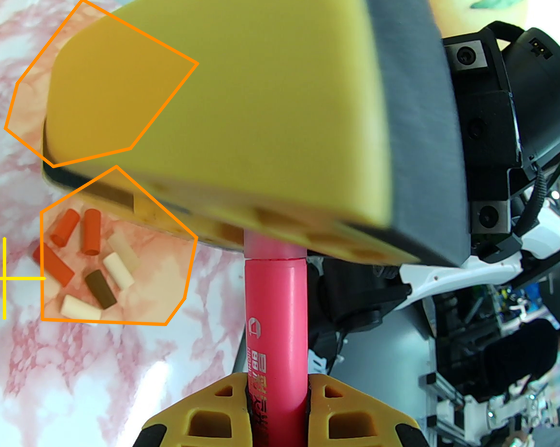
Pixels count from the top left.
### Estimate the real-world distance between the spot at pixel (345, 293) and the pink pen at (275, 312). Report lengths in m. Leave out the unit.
0.249

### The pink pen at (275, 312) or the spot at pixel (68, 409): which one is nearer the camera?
pink pen at (275, 312)

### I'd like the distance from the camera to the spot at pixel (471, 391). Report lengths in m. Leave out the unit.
1.937

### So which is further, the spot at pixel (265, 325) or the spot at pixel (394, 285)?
spot at pixel (394, 285)

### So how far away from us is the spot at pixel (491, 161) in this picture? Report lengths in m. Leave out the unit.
0.066

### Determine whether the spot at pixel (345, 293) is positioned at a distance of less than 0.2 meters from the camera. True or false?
False.

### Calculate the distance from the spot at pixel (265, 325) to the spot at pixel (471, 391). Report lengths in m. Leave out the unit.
2.724

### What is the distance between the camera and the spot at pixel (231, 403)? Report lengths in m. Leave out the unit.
0.071

